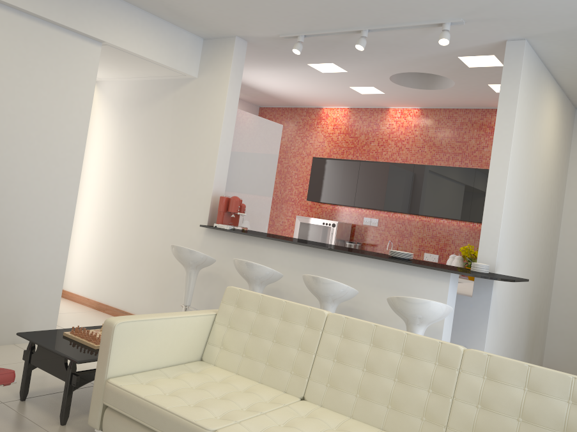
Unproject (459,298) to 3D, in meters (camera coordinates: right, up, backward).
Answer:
(1.45, -0.70, -4.88)

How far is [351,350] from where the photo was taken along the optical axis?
3098 millimetres

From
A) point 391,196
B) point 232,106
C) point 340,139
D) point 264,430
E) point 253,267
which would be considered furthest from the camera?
point 340,139

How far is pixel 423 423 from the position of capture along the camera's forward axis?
2780 millimetres

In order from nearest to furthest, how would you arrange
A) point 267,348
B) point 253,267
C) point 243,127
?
point 267,348, point 253,267, point 243,127

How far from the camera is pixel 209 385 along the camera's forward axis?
3156 millimetres

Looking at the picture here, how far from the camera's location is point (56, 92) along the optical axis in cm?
485

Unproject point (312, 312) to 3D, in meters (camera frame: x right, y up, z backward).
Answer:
(0.14, -0.56, -3.31)

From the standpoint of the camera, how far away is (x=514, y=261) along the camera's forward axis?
17.0ft

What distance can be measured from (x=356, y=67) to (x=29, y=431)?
479 centimetres

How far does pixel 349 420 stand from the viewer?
9.62ft

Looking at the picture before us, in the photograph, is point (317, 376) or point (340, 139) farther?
point (340, 139)

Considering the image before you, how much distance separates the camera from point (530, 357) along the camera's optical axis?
6163 mm

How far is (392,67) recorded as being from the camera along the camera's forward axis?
614 centimetres

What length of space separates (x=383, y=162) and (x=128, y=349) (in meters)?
5.32

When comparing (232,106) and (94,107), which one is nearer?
(232,106)

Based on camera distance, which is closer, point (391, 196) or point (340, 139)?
point (391, 196)

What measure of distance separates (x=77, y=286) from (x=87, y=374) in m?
3.70

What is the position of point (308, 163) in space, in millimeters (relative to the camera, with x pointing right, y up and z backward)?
(321, 836, -8877)

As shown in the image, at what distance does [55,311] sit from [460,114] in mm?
5496

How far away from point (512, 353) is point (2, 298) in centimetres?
462

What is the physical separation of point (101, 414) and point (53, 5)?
11.1 feet

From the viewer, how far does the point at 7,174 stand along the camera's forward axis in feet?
15.1
